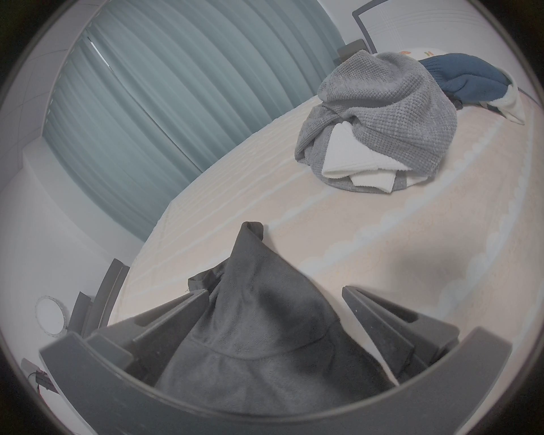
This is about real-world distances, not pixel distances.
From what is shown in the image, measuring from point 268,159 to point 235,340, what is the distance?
36.2 cm

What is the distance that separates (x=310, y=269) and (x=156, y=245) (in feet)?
2.15

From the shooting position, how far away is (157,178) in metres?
1.24

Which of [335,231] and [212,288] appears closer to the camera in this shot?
[335,231]

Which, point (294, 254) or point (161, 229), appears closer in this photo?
point (294, 254)

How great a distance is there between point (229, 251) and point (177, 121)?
1.35m

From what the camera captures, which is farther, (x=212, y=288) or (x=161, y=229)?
(x=161, y=229)

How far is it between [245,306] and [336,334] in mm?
78

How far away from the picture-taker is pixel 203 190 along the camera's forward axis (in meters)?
0.58

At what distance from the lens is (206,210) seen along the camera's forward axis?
0.37m

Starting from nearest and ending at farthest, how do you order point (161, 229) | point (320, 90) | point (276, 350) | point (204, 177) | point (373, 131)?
point (276, 350), point (373, 131), point (320, 90), point (161, 229), point (204, 177)

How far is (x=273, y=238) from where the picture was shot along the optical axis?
171 millimetres

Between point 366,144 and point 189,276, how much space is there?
300 mm

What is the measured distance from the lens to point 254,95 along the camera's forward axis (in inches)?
36.39

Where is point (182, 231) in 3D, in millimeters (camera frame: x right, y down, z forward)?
(-266, 41, 394)

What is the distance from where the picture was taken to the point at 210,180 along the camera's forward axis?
2.044ft

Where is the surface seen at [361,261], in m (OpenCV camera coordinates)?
(0.070, 0.034, 0.101)

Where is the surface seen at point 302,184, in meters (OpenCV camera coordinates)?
(0.044, -0.047, 0.208)

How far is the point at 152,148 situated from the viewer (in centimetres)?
105.0

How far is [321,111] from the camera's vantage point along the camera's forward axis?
20.1 centimetres

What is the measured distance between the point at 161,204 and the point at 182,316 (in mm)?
1856

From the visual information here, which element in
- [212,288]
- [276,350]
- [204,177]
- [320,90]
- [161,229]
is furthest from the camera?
[204,177]

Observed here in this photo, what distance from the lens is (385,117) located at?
0.09 metres
